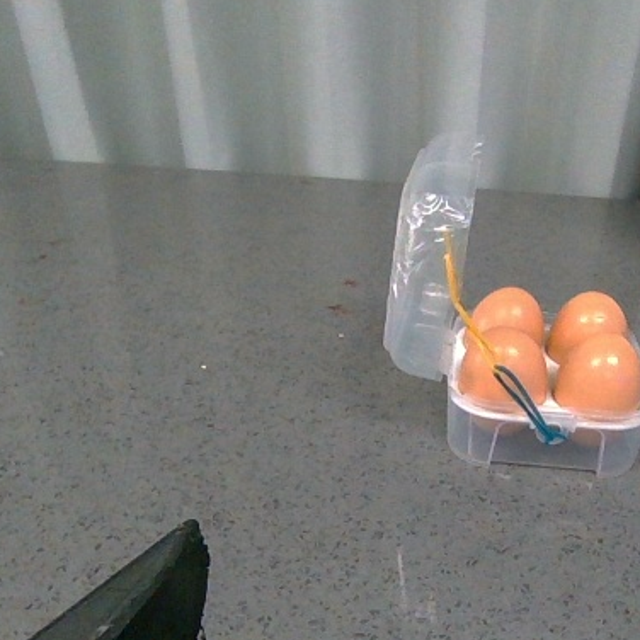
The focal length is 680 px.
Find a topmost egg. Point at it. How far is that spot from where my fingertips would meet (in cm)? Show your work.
Where the fingertips would meet: pixel (481, 546), depth: about 10.2 cm
Topmost egg: pixel (509, 307), depth: about 35.2 cm
Ahead = object depth - fingertip depth = 35.2 - 10.2 = 25.0 cm
Right of the fingertips: about 3.6 cm
Down from the fingertips: about -7.1 cm
Total distance = sqrt(ahead^2 + right^2 + down^2) = sqrt(25.0^2 + 3.6^2 + (-7.1)^2) = 26.2 cm
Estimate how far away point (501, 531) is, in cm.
29.7
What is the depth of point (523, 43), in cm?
68.5
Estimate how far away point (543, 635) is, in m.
0.252
